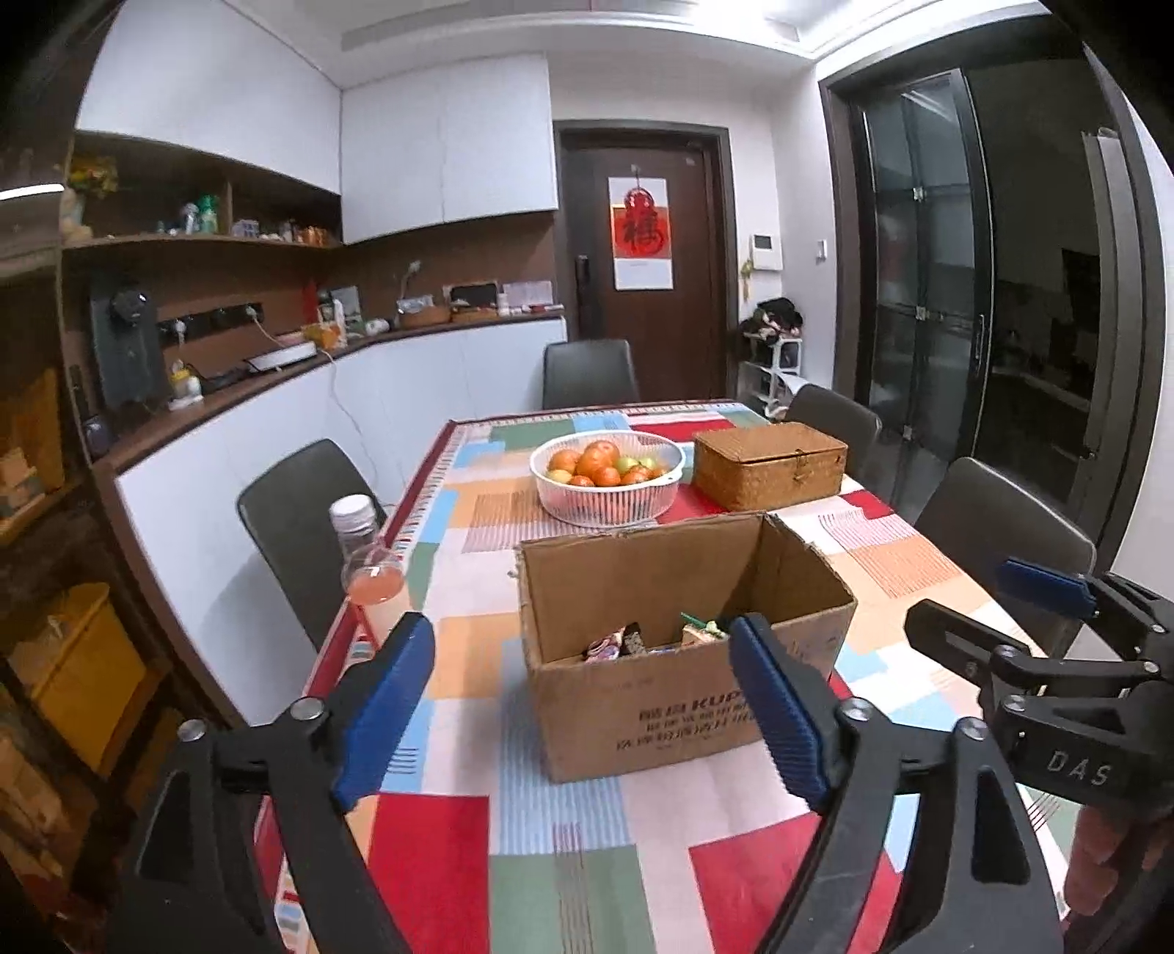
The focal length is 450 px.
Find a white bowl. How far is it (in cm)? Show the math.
Pixel: (596, 508)
Edge pixels: (535, 479), (680, 479)
Span in pixels = 680 − 535 = 145 px
True span ≈ 21.8 cm
Distance from the camera = focal length × true span / span in pixels = 450 × 21.8 / 145 = 67.7 cm
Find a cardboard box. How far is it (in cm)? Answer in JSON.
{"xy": [633, 713], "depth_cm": 27.7}
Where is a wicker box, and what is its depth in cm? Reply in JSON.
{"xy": [780, 465], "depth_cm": 66.6}
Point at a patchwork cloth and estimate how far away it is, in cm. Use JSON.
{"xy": [483, 856], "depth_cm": 25.6}
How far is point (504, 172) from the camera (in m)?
1.595
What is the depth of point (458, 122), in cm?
144.7
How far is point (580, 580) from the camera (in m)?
0.395
